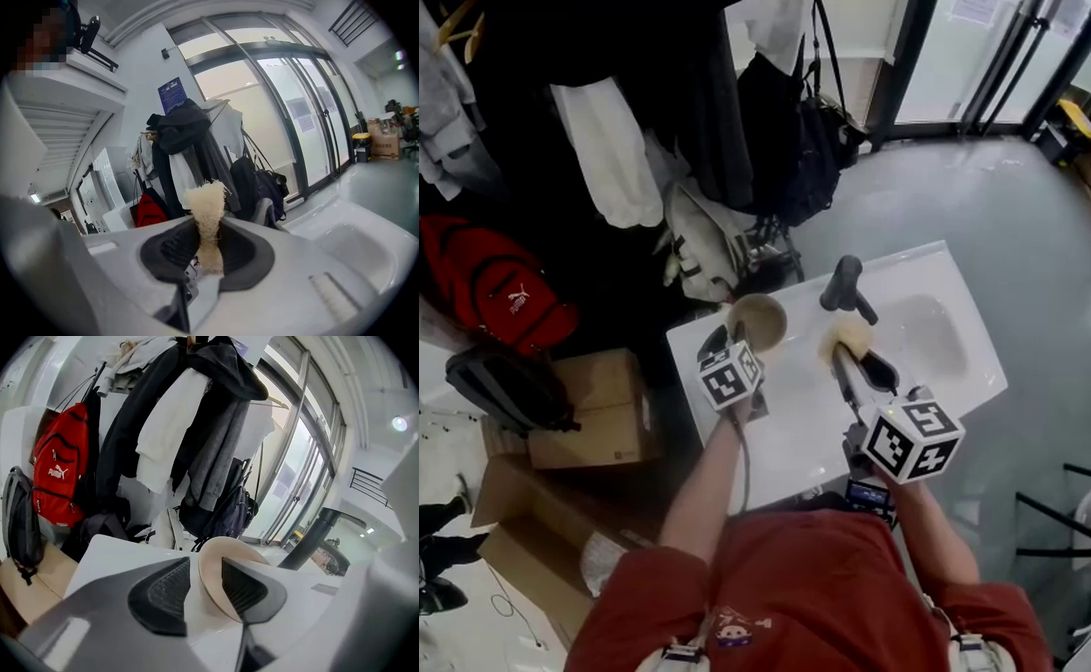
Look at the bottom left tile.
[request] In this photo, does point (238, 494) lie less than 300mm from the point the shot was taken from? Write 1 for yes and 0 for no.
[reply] 0
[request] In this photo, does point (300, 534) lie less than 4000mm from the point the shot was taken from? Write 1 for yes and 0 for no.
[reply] 1
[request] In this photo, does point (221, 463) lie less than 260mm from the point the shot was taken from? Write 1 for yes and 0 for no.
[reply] 0
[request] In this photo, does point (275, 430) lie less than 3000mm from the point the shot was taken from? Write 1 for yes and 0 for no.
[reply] 1
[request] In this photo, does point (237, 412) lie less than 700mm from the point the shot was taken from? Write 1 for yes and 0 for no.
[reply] 1
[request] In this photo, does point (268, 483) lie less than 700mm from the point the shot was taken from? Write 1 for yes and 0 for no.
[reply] 0
